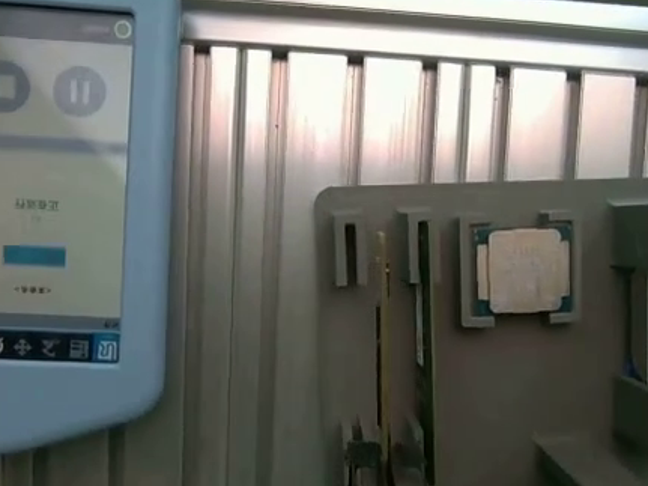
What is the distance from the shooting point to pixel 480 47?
31.6 centimetres

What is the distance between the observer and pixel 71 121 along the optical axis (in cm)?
28.2

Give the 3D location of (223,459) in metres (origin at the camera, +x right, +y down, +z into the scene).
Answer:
(-0.055, 0.118, 0.320)

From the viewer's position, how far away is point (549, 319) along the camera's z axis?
0.994ft

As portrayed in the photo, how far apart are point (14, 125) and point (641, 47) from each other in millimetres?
325

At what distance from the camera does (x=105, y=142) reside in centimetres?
28.2

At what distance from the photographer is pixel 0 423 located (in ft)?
0.898

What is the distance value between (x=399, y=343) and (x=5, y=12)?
0.247m

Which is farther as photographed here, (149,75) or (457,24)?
(457,24)

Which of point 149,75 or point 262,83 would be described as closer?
point 149,75

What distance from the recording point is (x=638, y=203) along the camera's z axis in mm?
313

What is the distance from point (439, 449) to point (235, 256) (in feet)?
0.496

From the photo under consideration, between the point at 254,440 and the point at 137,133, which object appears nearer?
the point at 137,133

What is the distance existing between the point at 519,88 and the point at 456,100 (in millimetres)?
36

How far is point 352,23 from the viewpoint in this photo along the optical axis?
1.032ft

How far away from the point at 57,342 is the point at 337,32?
8.17 inches

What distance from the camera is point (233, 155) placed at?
316mm

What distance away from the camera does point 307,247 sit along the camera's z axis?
31.5 centimetres

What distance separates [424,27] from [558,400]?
215mm

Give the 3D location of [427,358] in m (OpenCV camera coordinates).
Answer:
(0.052, 0.058, 0.291)

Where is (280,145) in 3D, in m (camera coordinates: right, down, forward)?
(-0.023, -0.052, 0.318)
